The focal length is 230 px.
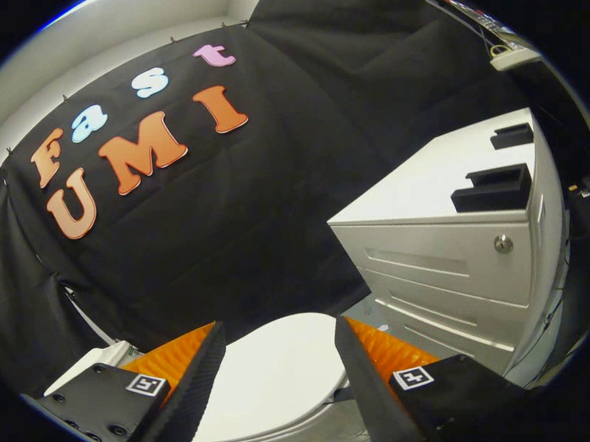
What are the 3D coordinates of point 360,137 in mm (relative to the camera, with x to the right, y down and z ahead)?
(378, -548, 1238)

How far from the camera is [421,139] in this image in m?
1.205

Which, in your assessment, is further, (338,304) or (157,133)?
(338,304)

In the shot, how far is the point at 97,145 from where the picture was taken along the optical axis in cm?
81.1

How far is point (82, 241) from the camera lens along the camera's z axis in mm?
802

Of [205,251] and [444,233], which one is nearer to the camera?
[444,233]

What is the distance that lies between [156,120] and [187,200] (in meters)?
0.511

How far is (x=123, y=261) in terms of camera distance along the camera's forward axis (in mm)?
881

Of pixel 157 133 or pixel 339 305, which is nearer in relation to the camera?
pixel 157 133

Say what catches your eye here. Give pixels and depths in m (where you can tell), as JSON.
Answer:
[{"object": "white toilet lid", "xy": [272, 387]}, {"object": "white drawer cabinet", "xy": [458, 265], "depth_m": 0.266}]

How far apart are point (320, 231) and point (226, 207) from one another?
48.9cm

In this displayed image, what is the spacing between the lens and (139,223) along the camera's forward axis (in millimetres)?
910

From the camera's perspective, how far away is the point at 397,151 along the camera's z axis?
126.2cm

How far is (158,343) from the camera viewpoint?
944 mm

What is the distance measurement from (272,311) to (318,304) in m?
0.260

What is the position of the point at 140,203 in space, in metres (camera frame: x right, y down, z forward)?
(-0.710, -0.101, 0.914)

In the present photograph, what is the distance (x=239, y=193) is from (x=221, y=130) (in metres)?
0.383

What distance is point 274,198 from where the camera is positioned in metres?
1.124
